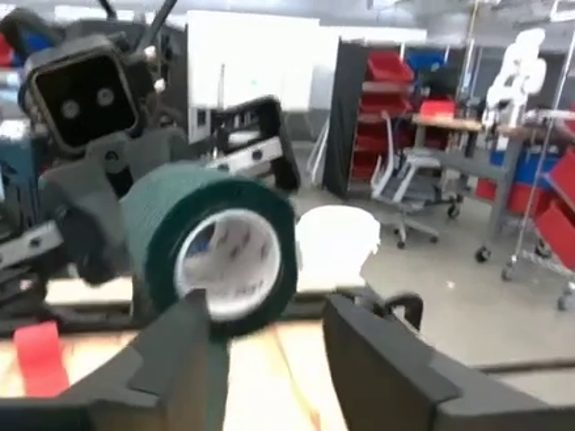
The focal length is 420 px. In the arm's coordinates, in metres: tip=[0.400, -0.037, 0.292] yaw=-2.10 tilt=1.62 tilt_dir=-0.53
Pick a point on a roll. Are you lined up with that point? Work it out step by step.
Roll: pixel (210, 249)
Spot straight below the gripper: below the image
Gap right in the image: about -0.016 m
Gap up in the image: about 0.020 m
Image right, in the arm's axes = (cos(yaw), sin(yaw)) = (cos(-2.10), sin(-2.10)) = (-0.505, -0.863)
Image up, in the arm's axes = (-sin(yaw), cos(yaw)) = (0.863, -0.505)
Move = gap right * image right + gap up * image up = -0.016 * (-0.505, -0.863) + 0.020 * (0.863, -0.505) = (0.025, 0.004) m
Goal = tip + move = (0.400, -0.037) + (0.025, 0.004) = (0.425, -0.033) m
Distance to move = sqrt(0.025^2 + 0.004^2) = 0.025 m
Lined up (within 0.02 m)? 0.025 >= 0.02, so no
